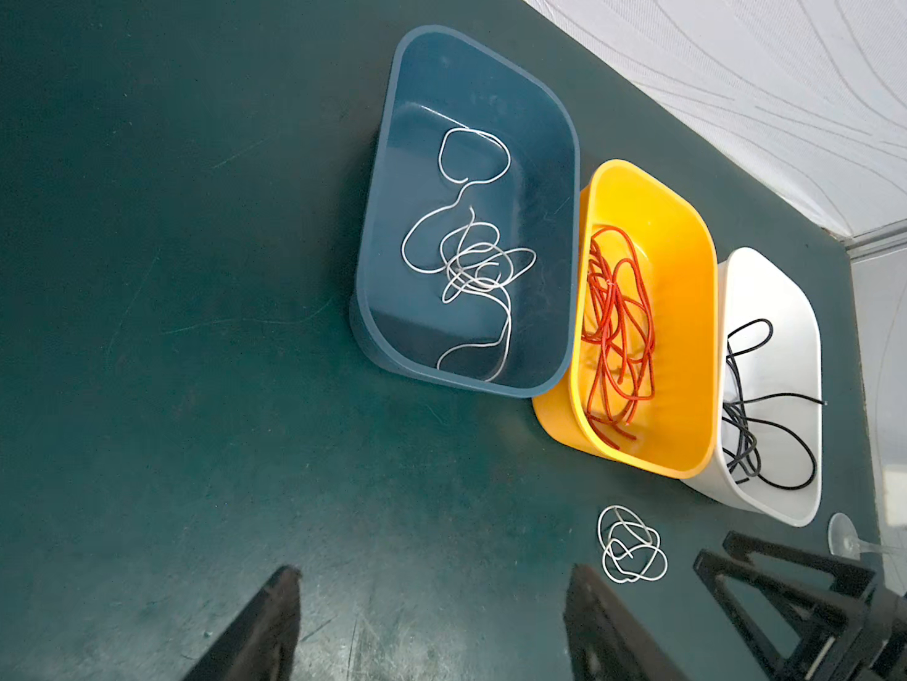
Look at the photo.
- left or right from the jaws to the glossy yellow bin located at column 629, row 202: right
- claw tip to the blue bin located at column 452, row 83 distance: 14 inches
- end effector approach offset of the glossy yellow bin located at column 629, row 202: 14 inches
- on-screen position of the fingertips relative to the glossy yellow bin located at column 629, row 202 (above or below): below
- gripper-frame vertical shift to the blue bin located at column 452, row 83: up: 5 inches
